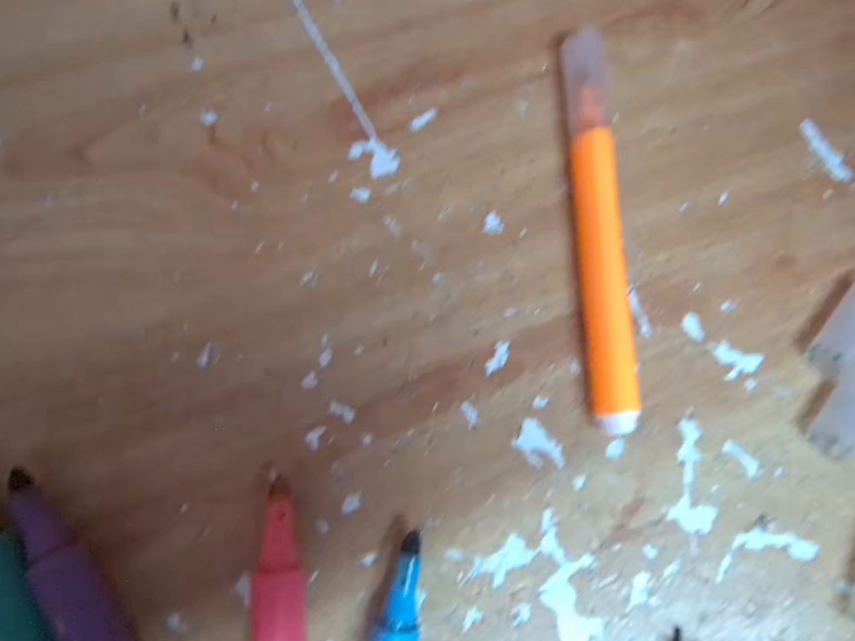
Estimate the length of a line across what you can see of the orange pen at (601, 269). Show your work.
Real size: about 13.8 cm
Endpoints: (578, 29), (618, 436)
Apparent size = sqrt((618 - 578)^2 + (436 - 29)^2) = 409 px
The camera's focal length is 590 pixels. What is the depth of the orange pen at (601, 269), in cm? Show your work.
Depth = focal length * real size / apparent size = 590 * 13.8 / 409 = 19.9 cm
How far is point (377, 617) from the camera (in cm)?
18.0
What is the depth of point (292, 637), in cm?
16.9
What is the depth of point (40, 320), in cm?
18.0
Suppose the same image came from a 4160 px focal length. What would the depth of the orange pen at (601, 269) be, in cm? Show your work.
Depth = focal length * real size / apparent size = 4160 * 13.8 / 409 = 140.4 cm
